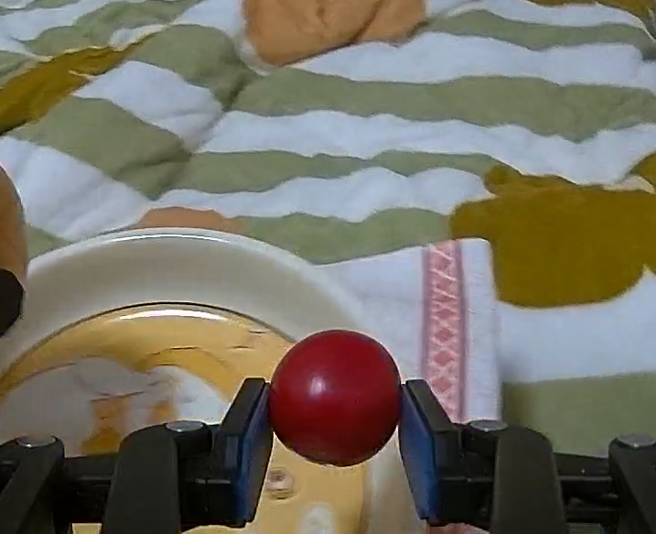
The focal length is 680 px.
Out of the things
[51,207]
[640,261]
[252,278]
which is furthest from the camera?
[51,207]

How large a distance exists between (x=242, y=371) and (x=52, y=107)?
1.688ft

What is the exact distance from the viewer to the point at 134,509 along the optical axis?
77mm

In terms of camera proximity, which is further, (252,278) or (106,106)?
(106,106)

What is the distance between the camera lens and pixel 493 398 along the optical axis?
257 mm

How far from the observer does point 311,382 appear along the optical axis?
0.437ft

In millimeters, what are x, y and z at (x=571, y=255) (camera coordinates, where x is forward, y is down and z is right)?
(421, -7, 156)

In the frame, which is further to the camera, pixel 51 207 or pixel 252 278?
pixel 51 207

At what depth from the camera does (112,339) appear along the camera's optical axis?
0.274m

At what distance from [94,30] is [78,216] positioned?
1.094 ft

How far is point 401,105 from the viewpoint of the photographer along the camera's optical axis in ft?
2.230

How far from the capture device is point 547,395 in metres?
0.386

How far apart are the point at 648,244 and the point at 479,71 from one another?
1.149 feet

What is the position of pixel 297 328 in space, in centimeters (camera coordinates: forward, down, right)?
(26.7, 2.4, -1.2)

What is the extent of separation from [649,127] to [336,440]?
588mm

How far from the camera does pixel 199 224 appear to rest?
1.755 ft

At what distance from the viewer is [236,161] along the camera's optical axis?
2.108 ft

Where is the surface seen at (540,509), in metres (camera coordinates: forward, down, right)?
(0.076, 0.029, 0.025)

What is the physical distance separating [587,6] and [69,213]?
2.143 ft

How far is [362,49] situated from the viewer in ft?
2.450

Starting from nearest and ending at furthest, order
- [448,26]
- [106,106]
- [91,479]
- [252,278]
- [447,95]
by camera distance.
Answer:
[91,479], [252,278], [106,106], [447,95], [448,26]

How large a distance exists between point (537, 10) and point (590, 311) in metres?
0.515
